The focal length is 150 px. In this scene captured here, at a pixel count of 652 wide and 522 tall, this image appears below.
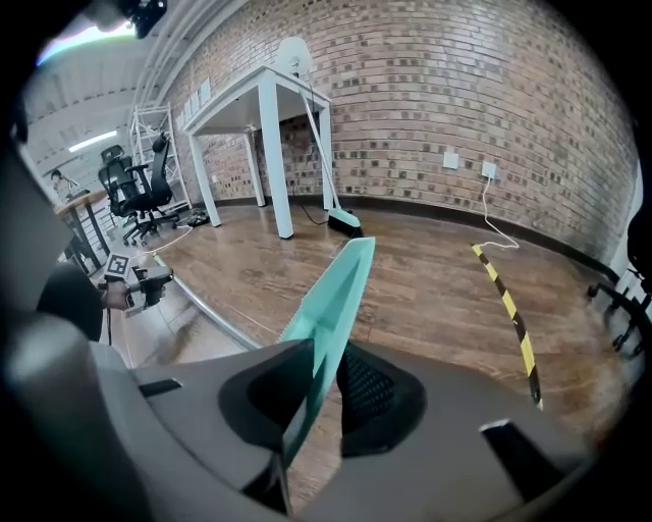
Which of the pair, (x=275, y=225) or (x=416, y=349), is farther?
(x=275, y=225)

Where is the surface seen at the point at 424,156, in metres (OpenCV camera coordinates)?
(0.571, -0.594, 0.696)

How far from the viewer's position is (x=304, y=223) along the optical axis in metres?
0.863

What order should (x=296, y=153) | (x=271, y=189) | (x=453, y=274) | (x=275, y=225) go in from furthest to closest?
(x=296, y=153)
(x=275, y=225)
(x=271, y=189)
(x=453, y=274)

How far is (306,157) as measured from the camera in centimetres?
99.6

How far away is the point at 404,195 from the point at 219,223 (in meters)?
1.310

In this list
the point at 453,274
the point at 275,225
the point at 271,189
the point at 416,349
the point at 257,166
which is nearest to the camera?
the point at 416,349

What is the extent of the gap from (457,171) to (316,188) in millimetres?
950

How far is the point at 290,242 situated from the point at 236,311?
390 mm

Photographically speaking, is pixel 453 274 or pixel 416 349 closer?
pixel 416 349

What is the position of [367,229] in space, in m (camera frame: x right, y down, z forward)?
(0.208, -0.147, 0.741)

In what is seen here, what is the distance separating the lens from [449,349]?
9.29 inches

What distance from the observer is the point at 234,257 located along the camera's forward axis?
0.599 meters

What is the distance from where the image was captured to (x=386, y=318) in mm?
323

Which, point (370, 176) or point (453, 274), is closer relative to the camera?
point (453, 274)

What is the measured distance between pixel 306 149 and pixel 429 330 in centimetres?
122.5

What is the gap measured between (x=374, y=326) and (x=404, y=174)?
0.906 m

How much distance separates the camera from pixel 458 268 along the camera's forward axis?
44.0 centimetres

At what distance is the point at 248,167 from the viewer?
1236 mm

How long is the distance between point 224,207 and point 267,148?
1.497 meters

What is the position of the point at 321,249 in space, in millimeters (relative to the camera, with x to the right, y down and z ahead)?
(-17, -40, 607)

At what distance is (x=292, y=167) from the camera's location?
1080mm

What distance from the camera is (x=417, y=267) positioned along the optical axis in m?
0.465
